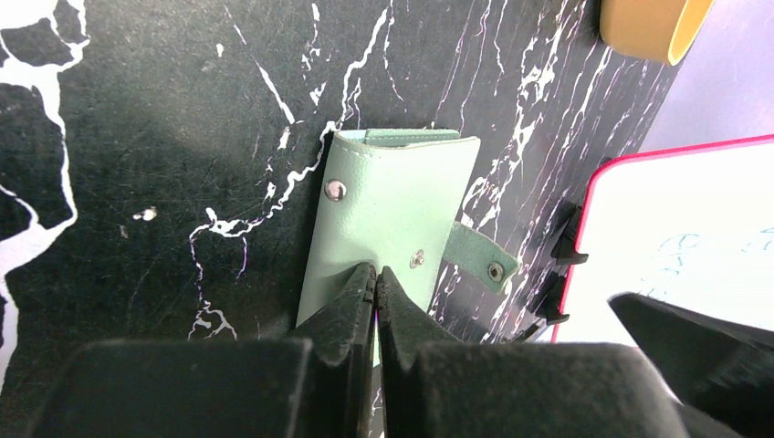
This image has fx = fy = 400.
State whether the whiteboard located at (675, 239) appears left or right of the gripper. right
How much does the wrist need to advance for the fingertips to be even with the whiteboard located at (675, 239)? approx. 15.5 cm
